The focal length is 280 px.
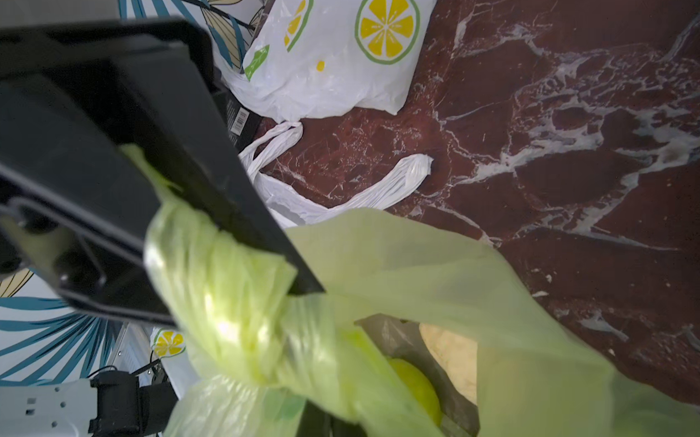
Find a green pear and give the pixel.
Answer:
[415, 390]

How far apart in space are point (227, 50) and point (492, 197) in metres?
0.670

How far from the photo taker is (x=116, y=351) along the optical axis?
0.607 m

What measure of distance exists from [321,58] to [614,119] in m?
0.278

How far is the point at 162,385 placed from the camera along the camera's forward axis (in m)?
0.400

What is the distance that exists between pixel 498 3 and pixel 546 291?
28.6 cm

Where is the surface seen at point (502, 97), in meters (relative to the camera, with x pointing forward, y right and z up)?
(0.296, 0.151, 0.113)

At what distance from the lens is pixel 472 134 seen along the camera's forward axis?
0.993ft

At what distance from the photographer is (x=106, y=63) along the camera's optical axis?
6.6 centimetres

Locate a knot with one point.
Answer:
(281, 346)

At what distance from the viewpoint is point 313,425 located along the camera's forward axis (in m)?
0.067

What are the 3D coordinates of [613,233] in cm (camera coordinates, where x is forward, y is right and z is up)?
(22.9, 19.8, -1.1)

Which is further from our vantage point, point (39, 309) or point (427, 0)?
point (39, 309)

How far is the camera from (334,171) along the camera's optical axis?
0.390m

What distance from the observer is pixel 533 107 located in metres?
0.279

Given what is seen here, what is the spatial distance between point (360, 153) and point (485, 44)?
0.173 metres

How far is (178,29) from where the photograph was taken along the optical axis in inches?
3.70

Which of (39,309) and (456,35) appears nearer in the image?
(456,35)

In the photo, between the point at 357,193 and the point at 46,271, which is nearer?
the point at 46,271
